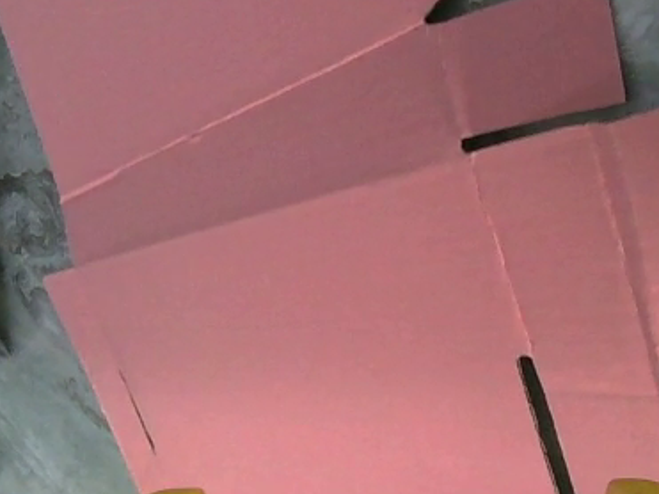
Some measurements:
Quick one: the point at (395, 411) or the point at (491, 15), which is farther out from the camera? In terms of distance to the camera, between the point at (491, 15) and the point at (395, 411) the larger belongs to the point at (395, 411).
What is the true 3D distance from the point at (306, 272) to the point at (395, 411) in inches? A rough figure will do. The segment joining the point at (306, 272) and the point at (395, 411) has a length of 2 in.
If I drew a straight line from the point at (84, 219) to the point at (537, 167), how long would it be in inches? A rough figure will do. The Euclidean distance from the point at (84, 219) to the point at (537, 167) measures 8 in.
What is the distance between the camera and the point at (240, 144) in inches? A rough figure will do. The point at (240, 144) sits 8 in from the camera.
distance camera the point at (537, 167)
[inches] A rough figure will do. The point at (537, 167) is at a depth of 5 in.
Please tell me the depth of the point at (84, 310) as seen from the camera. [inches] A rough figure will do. The scene depth at the point at (84, 310) is 12 in.
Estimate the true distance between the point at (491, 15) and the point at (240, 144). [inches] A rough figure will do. The real-world distance between the point at (491, 15) and the point at (240, 144) is approximately 3 in.
